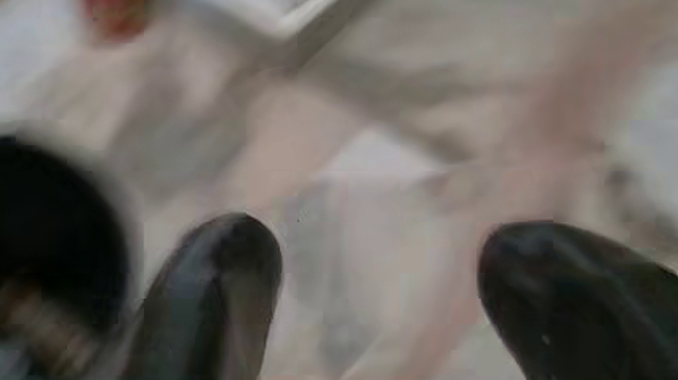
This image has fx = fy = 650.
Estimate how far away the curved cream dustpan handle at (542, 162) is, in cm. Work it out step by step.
Physical size ≈ 11.8 cm
Opposite edges: (503, 142), (576, 180)
Size in the image = √((576 − 503)² + (180 − 142)²) = 82 px
Distance = focal length × physical size / size in the image = 650 × 11.8 / 82 = 93.5 cm
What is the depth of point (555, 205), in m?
0.90
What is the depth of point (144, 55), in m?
1.01
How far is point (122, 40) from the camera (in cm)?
101.4
